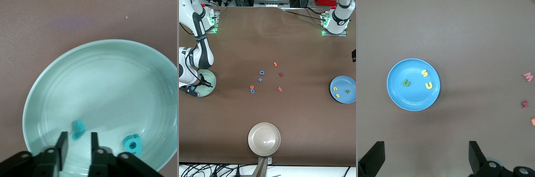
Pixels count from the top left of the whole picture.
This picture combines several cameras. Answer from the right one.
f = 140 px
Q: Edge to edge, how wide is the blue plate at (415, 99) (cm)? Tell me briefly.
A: Around 19.9 centimetres across.
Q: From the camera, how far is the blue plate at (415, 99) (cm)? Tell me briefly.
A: It's 55.6 centimetres away.
